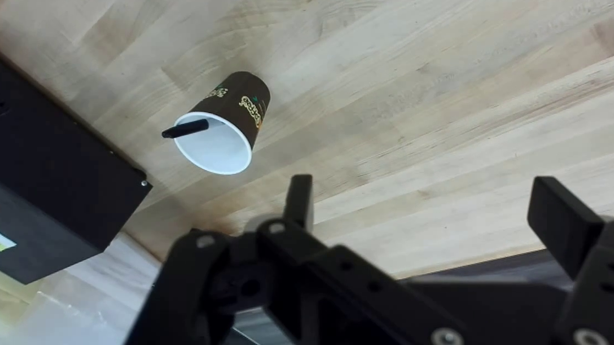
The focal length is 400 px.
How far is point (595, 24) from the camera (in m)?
0.388
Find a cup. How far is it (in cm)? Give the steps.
Position in the image: (216, 148)
Edge pixels: (190, 161), (270, 95)
Size in the image = √((270 - 190)² + (161 - 95)²) = 104 px
True size ≈ 12.4 cm
Depth = focal length · true size / size in the image = 400 · 12.4 / 104 = 47.7 cm
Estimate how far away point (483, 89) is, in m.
0.456
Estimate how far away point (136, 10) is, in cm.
47.6
